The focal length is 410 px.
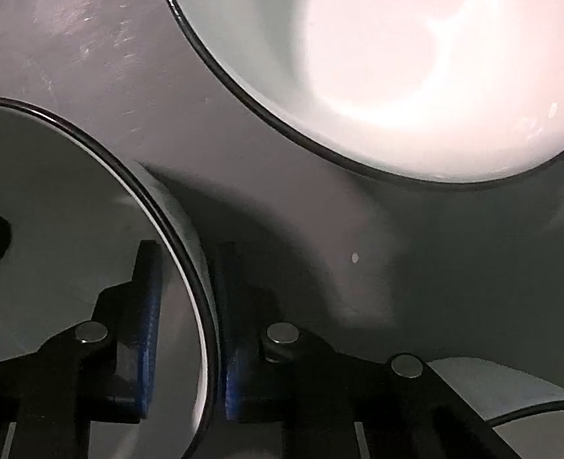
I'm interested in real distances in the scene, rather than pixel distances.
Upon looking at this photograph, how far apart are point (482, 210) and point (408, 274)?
0.03 metres

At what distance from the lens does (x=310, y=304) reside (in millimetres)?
137

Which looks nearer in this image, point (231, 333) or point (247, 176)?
point (231, 333)

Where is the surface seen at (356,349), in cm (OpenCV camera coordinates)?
(2.8, 4.3, 14.0)

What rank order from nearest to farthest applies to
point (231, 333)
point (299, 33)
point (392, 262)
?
1. point (231, 333)
2. point (299, 33)
3. point (392, 262)

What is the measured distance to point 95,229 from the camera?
0.416ft

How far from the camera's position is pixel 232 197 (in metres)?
0.13

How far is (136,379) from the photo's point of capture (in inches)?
2.81

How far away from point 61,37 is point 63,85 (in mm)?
19

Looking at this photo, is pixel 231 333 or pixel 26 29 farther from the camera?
pixel 26 29

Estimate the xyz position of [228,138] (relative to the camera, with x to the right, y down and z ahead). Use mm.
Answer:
(-17, -29, 127)

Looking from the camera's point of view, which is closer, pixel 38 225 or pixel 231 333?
pixel 231 333

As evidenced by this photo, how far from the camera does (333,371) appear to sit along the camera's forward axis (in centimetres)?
7.9

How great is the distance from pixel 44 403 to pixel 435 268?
4.76 inches

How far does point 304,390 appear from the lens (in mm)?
72

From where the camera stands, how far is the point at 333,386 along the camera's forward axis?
74 millimetres

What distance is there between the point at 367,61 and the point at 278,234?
61 mm

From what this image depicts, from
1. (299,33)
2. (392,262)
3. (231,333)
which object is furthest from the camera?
(392,262)

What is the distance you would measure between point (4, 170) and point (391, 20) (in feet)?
0.44

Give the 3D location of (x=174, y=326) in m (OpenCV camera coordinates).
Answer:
(-0.033, 0.032, 0.126)

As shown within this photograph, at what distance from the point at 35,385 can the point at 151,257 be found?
4.9 centimetres

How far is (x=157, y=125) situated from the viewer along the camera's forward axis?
126 millimetres

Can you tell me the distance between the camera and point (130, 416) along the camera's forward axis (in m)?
0.07
